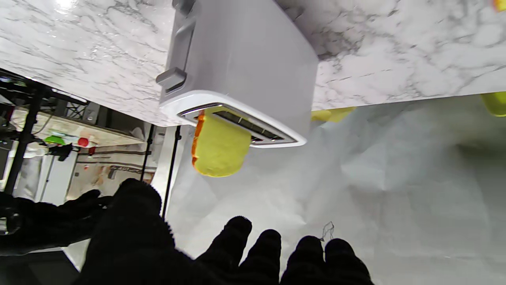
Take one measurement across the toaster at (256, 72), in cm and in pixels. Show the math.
True size: about 21.4 cm
Edge pixels: (167, 60), (315, 80)
Apparent size = sqrt((315 - 167)^2 + (80 - 60)^2) = 149 px
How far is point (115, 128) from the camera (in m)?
1.66
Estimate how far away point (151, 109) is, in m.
0.82
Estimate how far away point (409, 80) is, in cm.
41.8
